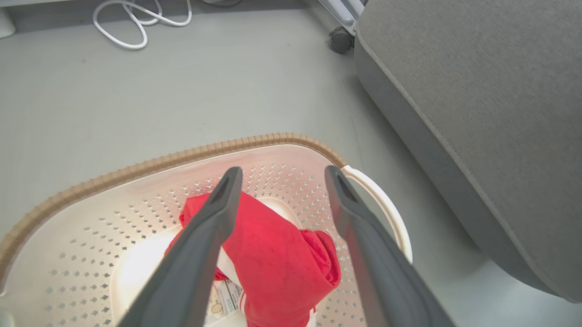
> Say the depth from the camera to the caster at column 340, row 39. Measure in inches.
Approximately 22.1in.
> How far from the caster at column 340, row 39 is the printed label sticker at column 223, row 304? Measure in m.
Around 0.601m, point to point.
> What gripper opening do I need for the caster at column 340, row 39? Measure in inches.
That'd be about 2.7in.
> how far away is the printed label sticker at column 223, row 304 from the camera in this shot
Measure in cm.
It's roughly 26.8cm from the lens.
